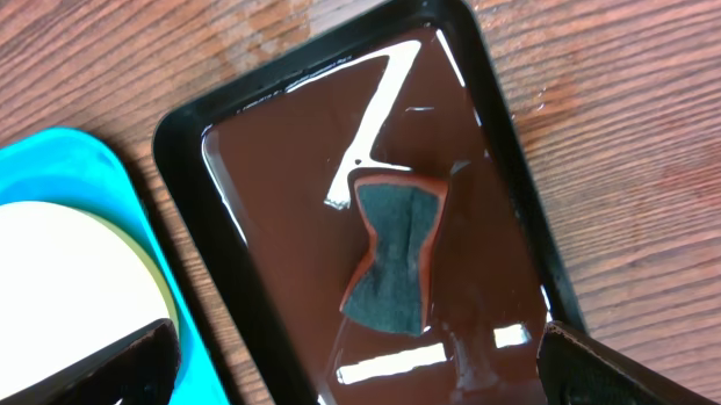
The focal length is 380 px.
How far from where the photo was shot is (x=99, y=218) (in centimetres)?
25.2

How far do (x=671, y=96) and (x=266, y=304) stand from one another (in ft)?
0.896

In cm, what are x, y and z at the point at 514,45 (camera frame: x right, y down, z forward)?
(8.8, -8.9, 21.4)

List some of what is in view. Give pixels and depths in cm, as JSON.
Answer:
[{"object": "turquoise tray", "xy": [116, 193], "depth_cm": 26.4}, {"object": "sponge", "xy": [395, 257], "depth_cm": 21.7}, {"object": "wet dark reddish-brown tray", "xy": [279, 147], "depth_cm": 24.0}]

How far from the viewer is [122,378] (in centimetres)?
7.3

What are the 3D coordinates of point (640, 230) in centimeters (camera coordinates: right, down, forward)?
(16.6, 1.7, 22.3)

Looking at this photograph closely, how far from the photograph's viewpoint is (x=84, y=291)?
0.923 ft

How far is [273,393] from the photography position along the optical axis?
238 mm

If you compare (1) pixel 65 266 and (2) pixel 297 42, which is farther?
(1) pixel 65 266

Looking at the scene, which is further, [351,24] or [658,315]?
[658,315]

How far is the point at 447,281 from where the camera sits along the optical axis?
9.54 inches

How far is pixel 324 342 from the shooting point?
262 mm

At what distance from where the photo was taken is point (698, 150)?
0.211 metres

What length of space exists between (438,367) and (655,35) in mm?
234

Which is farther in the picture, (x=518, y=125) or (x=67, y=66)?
(x=67, y=66)

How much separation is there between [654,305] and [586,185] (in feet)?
0.286

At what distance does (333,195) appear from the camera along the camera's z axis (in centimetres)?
24.1

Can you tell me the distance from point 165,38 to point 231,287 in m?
0.166
